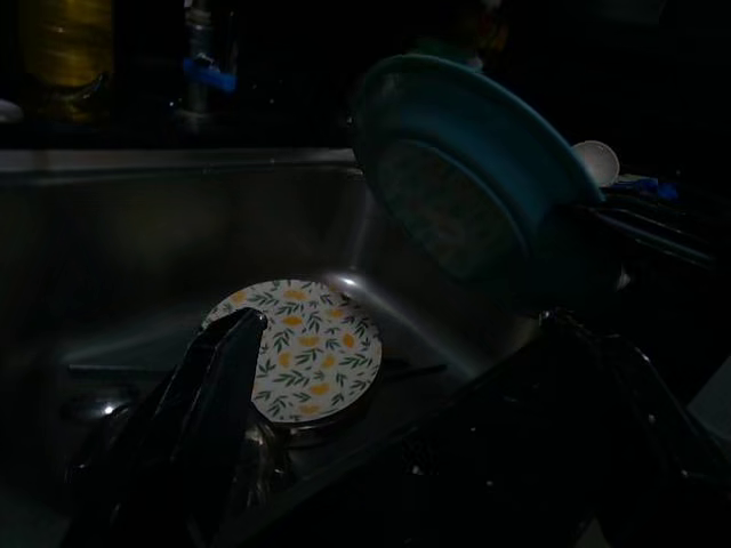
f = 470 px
1. Can you tell if the surface at x=287, y=385 is more than 780 mm away from the camera?
[1] Yes [2] No
2
2. The surface at x=98, y=416 — depth?
[1] 404 mm [2] 588 mm
1
3. What's the spatial distance between the surface at x=123, y=404 and the surface at x=688, y=472?
[1] 452 mm [2] 730 mm
1
